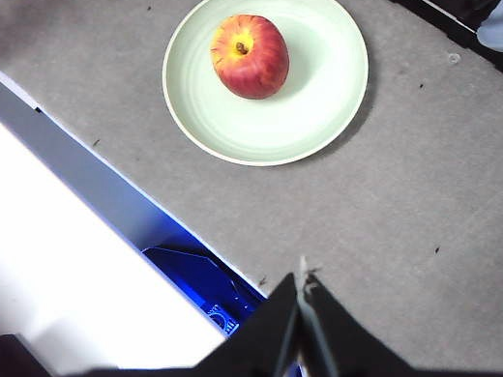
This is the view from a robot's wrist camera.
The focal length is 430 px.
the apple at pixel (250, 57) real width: 2.7in
